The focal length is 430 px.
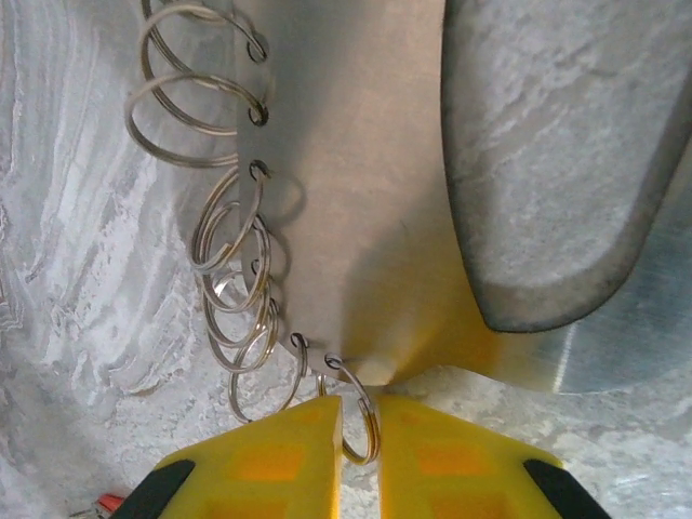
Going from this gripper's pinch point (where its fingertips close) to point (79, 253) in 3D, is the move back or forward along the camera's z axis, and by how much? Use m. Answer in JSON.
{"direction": "forward", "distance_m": 0.033}

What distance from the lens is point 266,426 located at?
0.07 m

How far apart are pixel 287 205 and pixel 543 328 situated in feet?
0.16

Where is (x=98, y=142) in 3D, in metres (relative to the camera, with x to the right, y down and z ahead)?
(-0.061, -0.028, 0.101)

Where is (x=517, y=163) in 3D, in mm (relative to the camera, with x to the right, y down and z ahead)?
(24, -14, 60)

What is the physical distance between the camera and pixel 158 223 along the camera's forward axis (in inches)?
4.05

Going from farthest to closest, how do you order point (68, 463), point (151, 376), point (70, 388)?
point (68, 463), point (70, 388), point (151, 376)

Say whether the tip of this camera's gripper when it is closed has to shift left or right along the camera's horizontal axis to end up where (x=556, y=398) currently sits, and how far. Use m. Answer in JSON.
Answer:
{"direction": "right", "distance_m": 0.034}

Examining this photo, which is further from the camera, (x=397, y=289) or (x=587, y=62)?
(x=397, y=289)

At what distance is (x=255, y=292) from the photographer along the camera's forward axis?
0.289ft

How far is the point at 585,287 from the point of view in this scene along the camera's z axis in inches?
2.47

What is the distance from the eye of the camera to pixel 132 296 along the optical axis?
0.402 feet

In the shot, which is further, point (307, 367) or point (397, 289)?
point (307, 367)

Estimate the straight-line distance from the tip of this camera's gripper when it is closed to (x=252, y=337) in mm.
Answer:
30

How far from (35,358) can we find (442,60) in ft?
0.67

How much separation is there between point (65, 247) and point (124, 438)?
0.284 feet

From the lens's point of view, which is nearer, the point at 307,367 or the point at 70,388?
the point at 307,367

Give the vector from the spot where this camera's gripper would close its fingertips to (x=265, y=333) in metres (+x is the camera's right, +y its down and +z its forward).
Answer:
(-0.021, -0.018, 0.005)

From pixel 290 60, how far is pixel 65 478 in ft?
0.89

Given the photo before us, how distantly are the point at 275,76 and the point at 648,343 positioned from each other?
0.07 m

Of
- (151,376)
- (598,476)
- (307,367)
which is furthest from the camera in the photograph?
(151,376)

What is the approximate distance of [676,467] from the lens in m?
0.07

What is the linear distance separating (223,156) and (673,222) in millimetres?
76

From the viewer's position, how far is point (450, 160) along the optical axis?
6.4 centimetres

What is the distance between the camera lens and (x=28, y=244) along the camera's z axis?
0.14m

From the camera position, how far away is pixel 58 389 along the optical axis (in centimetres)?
18.1

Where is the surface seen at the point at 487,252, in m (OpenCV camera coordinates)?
(0.022, -0.001, 0.068)
